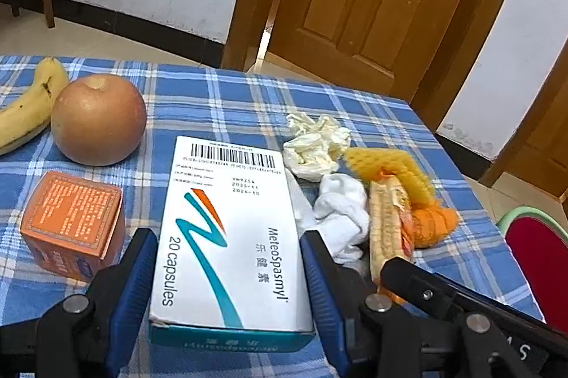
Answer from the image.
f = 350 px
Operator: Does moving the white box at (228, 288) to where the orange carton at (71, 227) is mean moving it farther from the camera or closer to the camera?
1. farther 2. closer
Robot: 1
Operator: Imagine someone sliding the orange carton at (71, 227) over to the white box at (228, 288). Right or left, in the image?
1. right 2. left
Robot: 1
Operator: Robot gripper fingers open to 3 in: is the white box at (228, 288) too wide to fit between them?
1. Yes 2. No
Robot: 2
